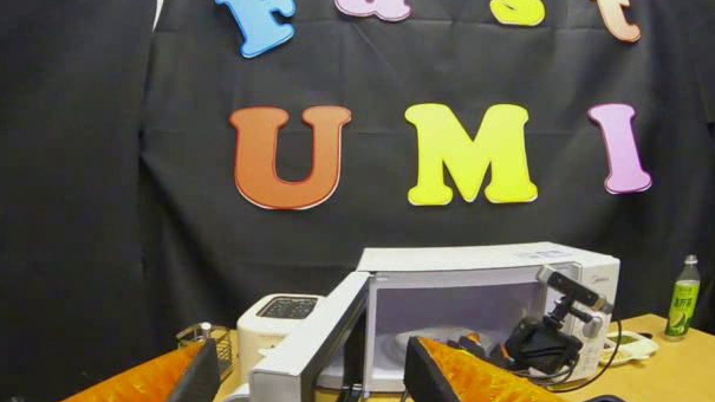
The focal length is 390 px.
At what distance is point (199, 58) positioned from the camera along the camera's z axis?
90.2cm

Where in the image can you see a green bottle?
(682, 297)

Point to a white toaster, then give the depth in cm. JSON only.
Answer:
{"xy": [277, 324], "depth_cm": 46.7}

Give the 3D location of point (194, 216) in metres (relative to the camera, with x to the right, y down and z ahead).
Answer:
(-0.400, 0.048, 0.868)

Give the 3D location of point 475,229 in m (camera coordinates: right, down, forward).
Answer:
(0.289, 0.082, 0.888)

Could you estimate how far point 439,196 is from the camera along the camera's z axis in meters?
0.898

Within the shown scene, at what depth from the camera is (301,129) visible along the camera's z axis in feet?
2.986

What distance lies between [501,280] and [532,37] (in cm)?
85.0

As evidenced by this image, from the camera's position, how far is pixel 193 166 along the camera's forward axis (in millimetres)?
874

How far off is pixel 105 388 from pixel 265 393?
0.108m

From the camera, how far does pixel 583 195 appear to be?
2.796 feet

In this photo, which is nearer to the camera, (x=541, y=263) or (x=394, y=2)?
(x=541, y=263)

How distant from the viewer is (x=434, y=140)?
0.910 metres

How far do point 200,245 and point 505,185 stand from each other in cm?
77.5

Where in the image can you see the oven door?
[312,401]

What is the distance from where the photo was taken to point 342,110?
916 millimetres

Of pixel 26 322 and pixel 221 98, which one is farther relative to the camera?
pixel 221 98

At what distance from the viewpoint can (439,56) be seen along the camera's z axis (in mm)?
926

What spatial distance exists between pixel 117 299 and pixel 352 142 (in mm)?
734
